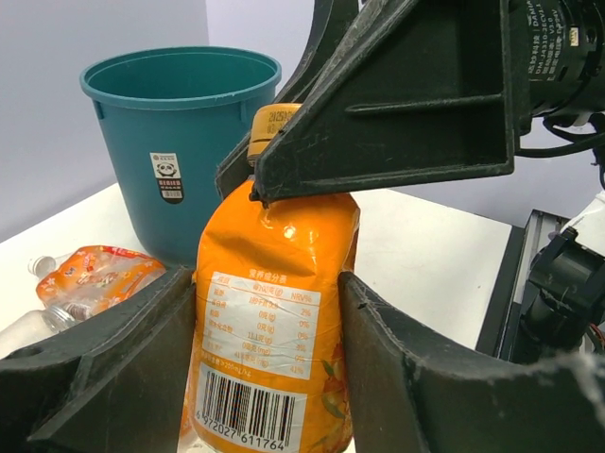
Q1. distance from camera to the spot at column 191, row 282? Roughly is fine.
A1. 13 centimetres.

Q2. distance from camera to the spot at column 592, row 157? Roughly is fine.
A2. 68 centimetres.

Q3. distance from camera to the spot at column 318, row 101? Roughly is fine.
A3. 12 centimetres.

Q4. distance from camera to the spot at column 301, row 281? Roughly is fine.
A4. 12 centimetres.

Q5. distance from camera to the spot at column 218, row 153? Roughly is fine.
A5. 47 centimetres.

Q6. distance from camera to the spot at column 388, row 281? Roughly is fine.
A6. 61 centimetres.

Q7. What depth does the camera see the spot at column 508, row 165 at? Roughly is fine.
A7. 13 centimetres.

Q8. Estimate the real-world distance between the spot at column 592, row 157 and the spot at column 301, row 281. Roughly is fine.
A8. 74 centimetres.

